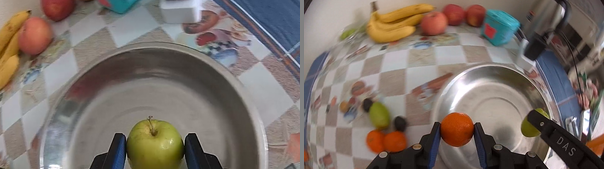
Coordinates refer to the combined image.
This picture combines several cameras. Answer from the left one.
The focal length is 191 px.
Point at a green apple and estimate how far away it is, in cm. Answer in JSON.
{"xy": [155, 149], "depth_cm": 10.3}
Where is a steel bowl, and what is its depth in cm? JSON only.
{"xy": [123, 75], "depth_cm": 22.4}
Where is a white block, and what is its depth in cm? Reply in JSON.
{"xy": [181, 12], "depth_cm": 23.0}
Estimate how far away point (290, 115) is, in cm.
15.7
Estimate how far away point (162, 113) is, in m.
0.202
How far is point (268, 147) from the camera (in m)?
0.153
